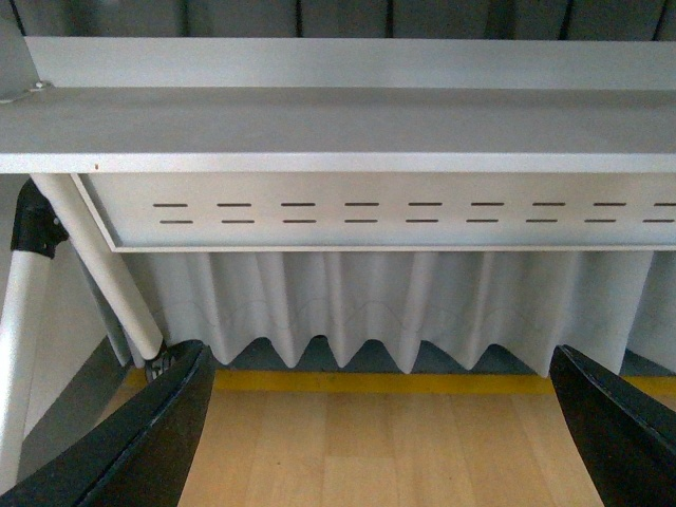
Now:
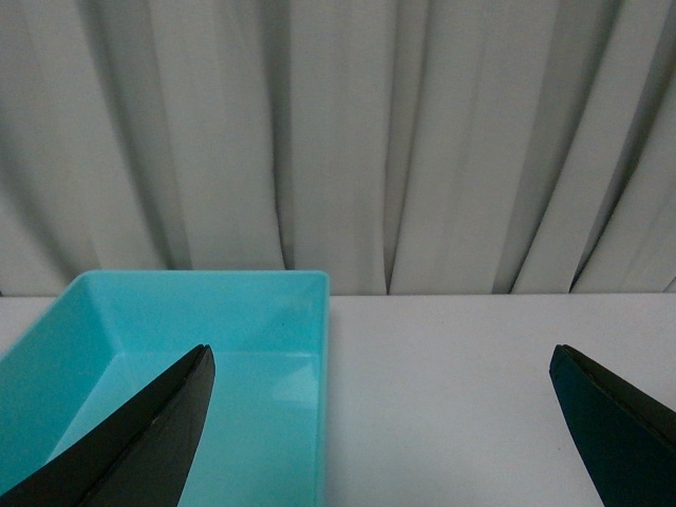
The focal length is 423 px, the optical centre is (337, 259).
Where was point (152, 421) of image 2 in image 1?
on the gripper
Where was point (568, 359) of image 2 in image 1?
on the gripper
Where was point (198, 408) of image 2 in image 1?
on the gripper
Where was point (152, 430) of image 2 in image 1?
on the gripper
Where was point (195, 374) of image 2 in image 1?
on the gripper
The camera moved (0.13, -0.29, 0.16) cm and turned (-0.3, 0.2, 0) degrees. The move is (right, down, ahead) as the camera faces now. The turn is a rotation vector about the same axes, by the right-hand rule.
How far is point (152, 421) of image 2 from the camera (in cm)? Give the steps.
Same point in image 1: it moves with the camera, so can't triangulate
Depth ≈ 7.3 cm
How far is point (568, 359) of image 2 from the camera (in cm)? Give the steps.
Same point in image 1: it moves with the camera, so can't triangulate
Depth ≈ 9.5 cm
